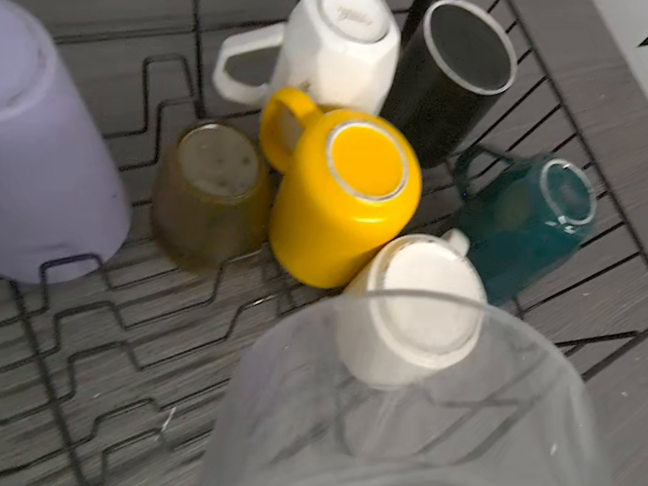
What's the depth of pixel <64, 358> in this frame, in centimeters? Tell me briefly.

31.7 cm, roughly.

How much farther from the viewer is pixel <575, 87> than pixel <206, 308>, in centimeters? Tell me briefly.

Something like 22.9 cm.

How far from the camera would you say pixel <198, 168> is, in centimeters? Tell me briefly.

Looks like 27.8 cm.

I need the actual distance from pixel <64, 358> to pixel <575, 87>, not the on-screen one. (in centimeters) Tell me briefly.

Looks like 59.8 cm.

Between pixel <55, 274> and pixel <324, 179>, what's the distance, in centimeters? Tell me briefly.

Close to 16.6 cm.

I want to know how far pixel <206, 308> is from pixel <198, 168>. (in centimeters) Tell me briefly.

Roughly 11.0 cm in a straight line.

